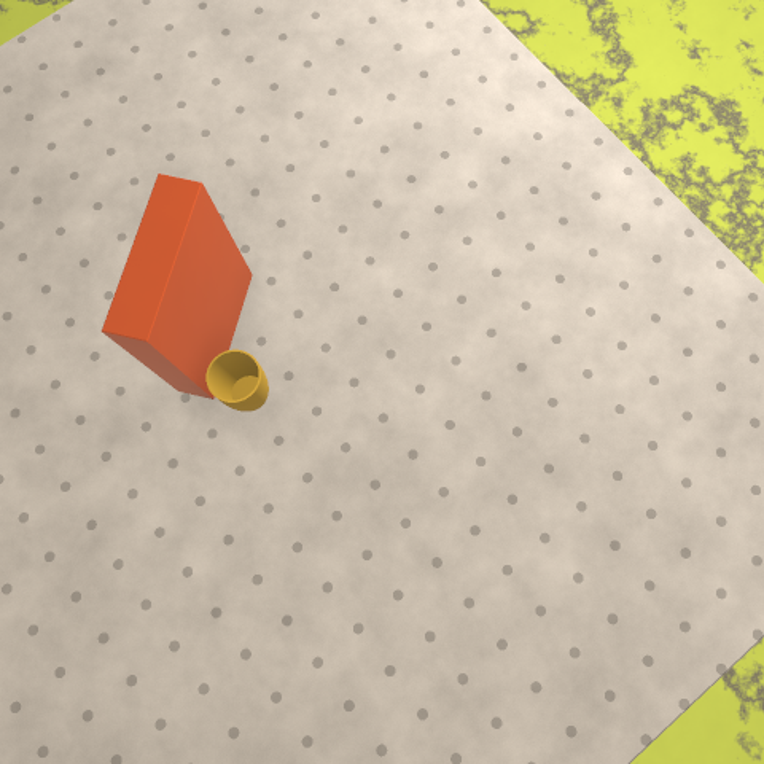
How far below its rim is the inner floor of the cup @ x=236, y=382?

6.2 centimeters

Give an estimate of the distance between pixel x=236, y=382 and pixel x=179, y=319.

13.8 centimeters

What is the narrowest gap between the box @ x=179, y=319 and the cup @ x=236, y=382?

0.8 centimeters

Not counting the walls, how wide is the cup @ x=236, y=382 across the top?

4.5 centimeters

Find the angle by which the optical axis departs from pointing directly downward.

15 deg

